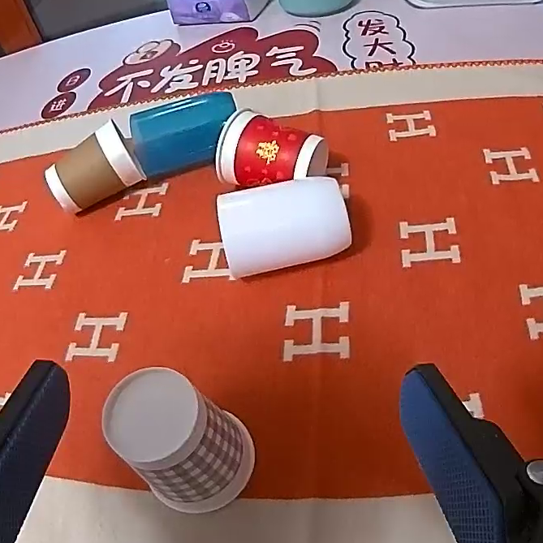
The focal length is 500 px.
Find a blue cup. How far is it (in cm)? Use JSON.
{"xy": [174, 138], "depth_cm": 47.7}
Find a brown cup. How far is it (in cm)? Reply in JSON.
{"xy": [97, 167], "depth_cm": 47.0}
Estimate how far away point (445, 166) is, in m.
0.428
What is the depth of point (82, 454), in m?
0.332
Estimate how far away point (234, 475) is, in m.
0.280
